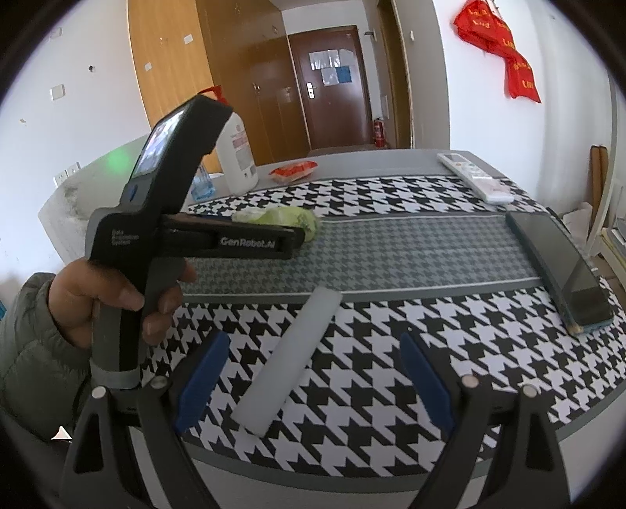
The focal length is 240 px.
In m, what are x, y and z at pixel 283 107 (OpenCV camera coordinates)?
(-0.345, -1.810, 2.277)

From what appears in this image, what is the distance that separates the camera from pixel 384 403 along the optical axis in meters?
0.111

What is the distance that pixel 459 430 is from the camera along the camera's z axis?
0.045m

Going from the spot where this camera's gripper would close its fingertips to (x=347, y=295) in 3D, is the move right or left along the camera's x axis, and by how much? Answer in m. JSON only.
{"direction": "right", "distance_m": 0.024}

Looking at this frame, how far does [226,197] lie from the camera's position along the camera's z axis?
40.1 centimetres

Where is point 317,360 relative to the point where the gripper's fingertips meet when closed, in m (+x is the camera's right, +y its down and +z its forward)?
(0.002, 0.021, 0.011)

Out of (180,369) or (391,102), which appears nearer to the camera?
(180,369)

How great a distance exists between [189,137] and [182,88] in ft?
5.210

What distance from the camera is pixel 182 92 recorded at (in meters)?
1.040

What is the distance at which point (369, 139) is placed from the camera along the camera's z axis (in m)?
3.351

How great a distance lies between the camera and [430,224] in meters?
0.226

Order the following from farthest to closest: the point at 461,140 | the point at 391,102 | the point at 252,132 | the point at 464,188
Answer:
the point at 391,102, the point at 252,132, the point at 461,140, the point at 464,188

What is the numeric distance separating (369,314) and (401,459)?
0.099m

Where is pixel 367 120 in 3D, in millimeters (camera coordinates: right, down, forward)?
(844, -2259, 3151)

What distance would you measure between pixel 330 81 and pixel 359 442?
394.5 cm

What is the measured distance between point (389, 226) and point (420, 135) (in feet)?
5.733

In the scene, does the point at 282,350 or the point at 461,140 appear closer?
the point at 282,350

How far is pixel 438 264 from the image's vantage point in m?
0.182

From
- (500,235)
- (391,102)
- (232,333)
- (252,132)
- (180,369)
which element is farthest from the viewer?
(391,102)

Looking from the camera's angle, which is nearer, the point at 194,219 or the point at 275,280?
the point at 194,219

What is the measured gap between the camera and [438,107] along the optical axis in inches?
39.89

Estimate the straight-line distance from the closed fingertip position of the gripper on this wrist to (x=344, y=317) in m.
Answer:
0.039

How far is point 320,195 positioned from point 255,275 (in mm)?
163

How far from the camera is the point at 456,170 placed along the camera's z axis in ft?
0.990

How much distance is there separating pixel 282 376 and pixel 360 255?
12.5 centimetres

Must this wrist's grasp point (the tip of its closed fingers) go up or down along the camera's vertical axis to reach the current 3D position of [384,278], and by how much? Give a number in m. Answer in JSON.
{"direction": "up", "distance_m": 0.027}

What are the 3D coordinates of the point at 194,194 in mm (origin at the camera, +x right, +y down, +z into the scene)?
(-240, -146, 426)
